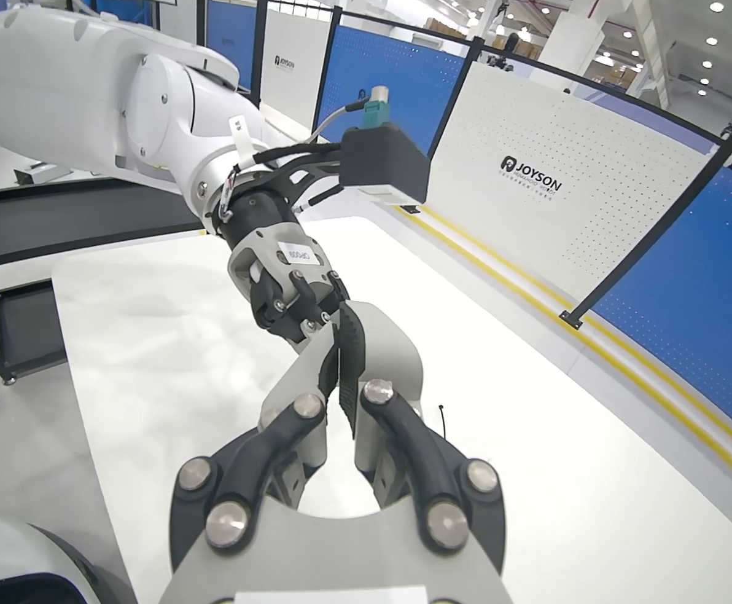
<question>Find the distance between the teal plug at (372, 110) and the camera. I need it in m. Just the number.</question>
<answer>0.16</answer>
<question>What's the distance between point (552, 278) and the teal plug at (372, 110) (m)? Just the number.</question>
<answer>1.88</answer>
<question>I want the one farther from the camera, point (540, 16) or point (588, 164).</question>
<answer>point (540, 16)</answer>
